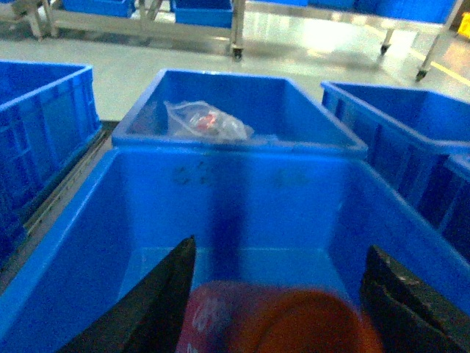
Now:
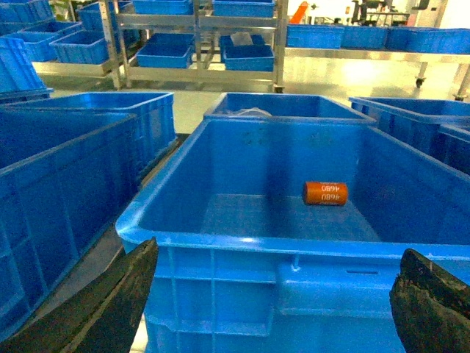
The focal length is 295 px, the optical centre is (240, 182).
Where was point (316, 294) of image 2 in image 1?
out of view
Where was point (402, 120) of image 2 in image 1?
[394, 138]
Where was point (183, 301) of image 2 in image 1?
out of view
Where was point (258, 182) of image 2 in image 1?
[200, 233]
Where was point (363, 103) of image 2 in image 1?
[340, 96]
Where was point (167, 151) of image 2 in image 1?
[85, 151]
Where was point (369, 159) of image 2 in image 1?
[357, 214]
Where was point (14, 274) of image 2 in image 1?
out of view
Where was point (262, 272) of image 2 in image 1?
out of view
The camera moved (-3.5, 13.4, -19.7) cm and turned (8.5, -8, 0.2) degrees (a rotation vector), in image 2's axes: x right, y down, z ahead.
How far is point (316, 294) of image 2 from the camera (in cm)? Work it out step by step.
Match in image 1: out of view, so can't triangulate
Depth by eye ≈ 18.1 cm
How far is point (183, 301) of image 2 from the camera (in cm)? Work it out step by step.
Match in image 1: out of view, so can't triangulate
Depth by eye ≈ 20.2 cm
